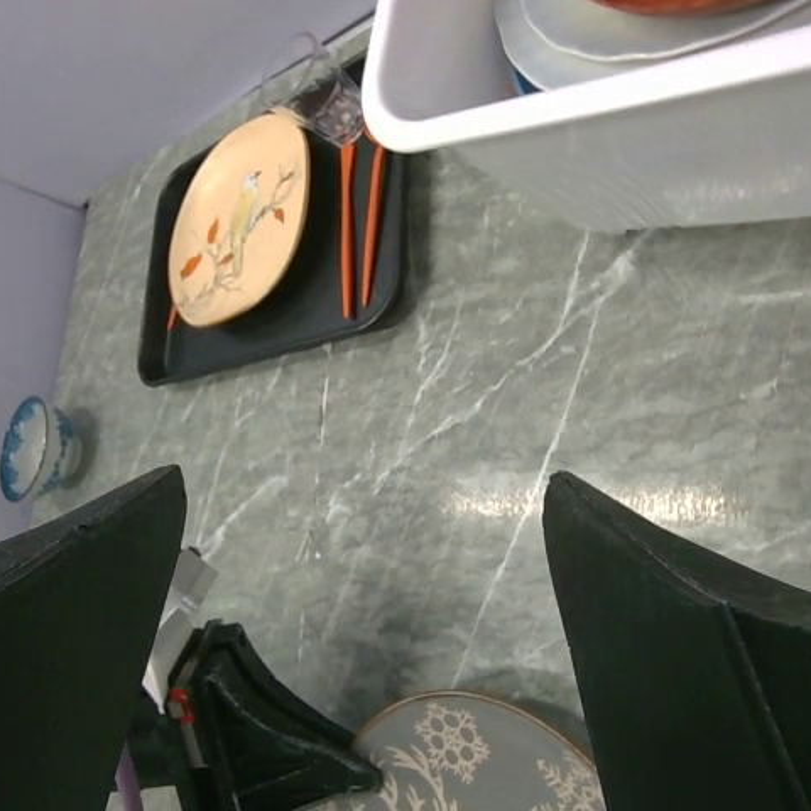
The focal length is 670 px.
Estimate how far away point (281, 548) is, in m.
0.509
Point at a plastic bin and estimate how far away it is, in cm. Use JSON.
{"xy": [781, 125], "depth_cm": 21.5}
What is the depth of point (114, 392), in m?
0.740
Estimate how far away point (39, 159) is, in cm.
82.7
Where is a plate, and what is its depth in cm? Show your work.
Location: (240, 218)
Edges: (210, 325), (270, 115)
Size in the image = √((270 − 210)² + (325 − 115)²) = 218 px
Physical size ≈ 19.7 cm
Distance from the camera = focal length × physical size / size in the image = 670 × 19.7 / 218 = 60.5 cm
